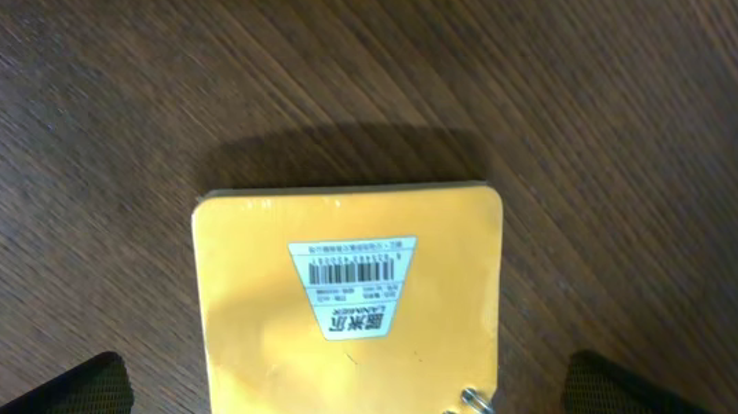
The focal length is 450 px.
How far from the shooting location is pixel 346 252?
0.113 metres

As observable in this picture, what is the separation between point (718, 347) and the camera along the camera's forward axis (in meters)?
0.158

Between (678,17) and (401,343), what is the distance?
0.411 feet

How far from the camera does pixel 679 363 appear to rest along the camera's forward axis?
0.156 meters

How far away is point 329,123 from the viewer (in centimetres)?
12.3

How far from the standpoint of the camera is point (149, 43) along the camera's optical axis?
112 mm

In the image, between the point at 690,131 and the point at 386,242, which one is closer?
the point at 386,242

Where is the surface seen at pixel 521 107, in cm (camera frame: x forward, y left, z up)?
(13.2, -4.4, 2.9)

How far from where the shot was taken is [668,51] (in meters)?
0.137

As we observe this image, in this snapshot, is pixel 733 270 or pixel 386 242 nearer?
pixel 386 242

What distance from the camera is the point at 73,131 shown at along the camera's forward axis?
112mm

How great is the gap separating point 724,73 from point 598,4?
0.048 metres

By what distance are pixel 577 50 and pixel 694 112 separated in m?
0.045

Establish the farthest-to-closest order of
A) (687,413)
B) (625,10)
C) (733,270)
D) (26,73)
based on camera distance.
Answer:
(733,270) → (625,10) → (26,73) → (687,413)

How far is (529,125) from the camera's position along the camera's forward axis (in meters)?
0.133

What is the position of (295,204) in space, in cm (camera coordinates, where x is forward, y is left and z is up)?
(11.0, 1.8, 0.1)

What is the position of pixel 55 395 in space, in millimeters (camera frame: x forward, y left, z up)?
(70, 51, -31)

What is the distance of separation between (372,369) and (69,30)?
0.116 meters

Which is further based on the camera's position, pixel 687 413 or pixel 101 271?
pixel 101 271

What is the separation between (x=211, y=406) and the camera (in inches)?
4.64

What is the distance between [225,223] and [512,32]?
9.5 centimetres

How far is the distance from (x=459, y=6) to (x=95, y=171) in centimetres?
10.7

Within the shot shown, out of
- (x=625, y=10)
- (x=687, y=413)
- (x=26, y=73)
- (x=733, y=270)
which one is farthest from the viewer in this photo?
(x=733, y=270)
